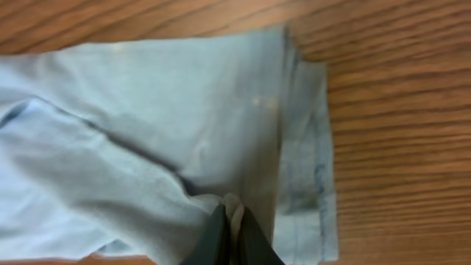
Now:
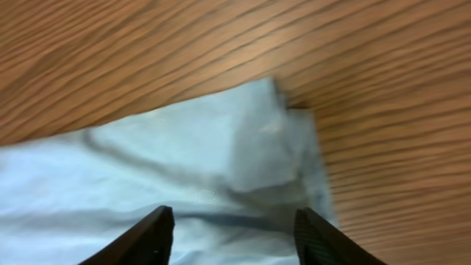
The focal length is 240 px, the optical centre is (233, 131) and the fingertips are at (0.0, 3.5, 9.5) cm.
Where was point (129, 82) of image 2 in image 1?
[98, 2]
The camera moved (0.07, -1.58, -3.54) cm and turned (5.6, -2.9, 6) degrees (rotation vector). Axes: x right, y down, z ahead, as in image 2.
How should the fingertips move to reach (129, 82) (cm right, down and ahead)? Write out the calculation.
In image 1: (98, 2)
Lens distortion: small
Without the rotation = (98, 2) rotated by (-5.6, 2.9, -6) degrees = (108, 47)
Shift in y = 47 − 82 = -35 px
Pixels from centre = 47 − 131 = -84 px
Depth = (focal length × move down − pixels from centre × move ahead) ÷ shift = (240 × (-1.58) − (-84) × (-3.54)) ÷ (-35) = (-379.2 − 297.36) ÷ (-35) = -676.56 ÷ (-35) = 19.3 cm
Right of the camera = (x − centre x) × depth ÷ focal length = (129 − 233) × 19.3 ÷ 240 = -8.4 cm
Down from the camera = (y − centre y) × depth ÷ focal length = (82 − 131) × 19.3 ÷ 240 = -3.9 cm
Offset = (right, down, depth) − fingertips = (-8.4, -3.9, 19.3) − (0.0, 3.5, 9.5) = (-8.4, -7.4, 9.8) cm
Between the fingers? no
